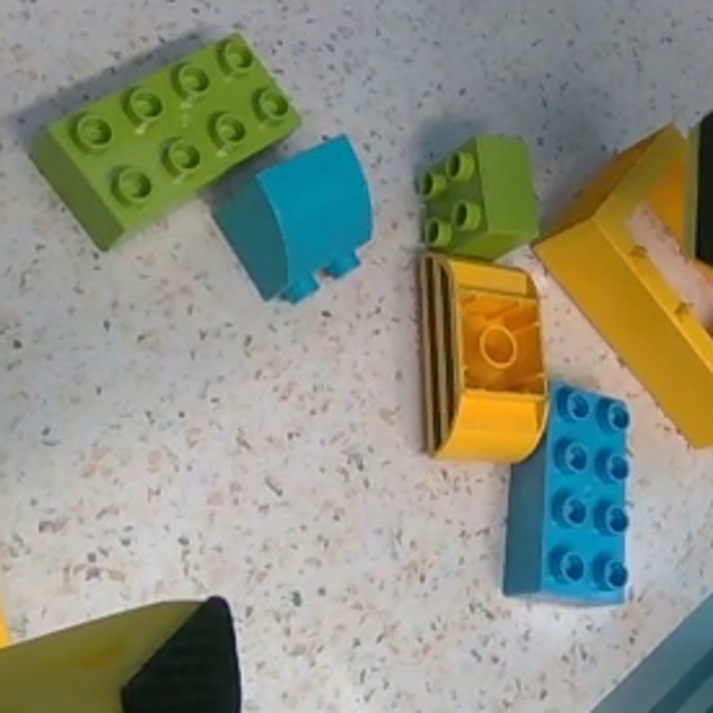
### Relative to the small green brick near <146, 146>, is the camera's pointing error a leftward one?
no

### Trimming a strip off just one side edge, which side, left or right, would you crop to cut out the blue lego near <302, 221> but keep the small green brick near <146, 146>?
right

